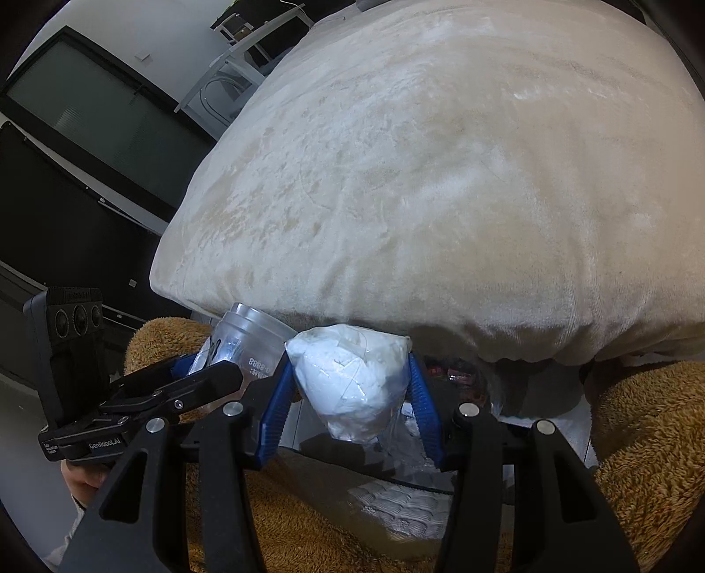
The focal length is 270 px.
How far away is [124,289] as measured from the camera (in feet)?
3.19

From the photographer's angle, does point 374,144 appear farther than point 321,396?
Yes

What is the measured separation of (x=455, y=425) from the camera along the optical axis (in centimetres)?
7.0

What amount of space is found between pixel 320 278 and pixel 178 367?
5.87 inches

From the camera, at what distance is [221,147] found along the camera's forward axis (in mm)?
552

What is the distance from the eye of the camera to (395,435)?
50.7cm

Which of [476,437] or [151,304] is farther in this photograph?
[151,304]

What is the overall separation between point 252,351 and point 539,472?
0.15 m

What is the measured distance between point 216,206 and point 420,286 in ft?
1.33

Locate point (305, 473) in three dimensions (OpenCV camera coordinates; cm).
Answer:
(-8.3, 34.2, 42.6)

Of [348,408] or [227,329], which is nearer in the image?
[348,408]

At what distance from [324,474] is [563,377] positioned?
0.54 meters

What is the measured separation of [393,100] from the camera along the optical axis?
252 millimetres

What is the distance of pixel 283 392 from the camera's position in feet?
0.30

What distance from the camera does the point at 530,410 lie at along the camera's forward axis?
44.7 centimetres

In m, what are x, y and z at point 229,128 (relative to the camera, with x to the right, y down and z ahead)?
(-0.361, -0.496, 0.655)

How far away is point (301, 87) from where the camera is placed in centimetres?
44.7
